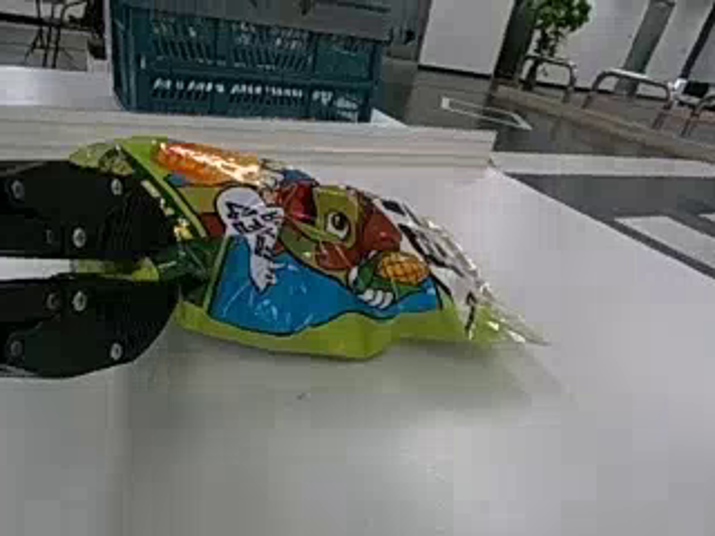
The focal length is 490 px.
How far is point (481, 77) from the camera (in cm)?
993.6
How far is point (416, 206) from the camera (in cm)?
45.2
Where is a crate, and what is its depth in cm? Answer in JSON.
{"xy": [208, 65], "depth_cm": 51.3}
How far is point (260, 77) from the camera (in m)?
0.54
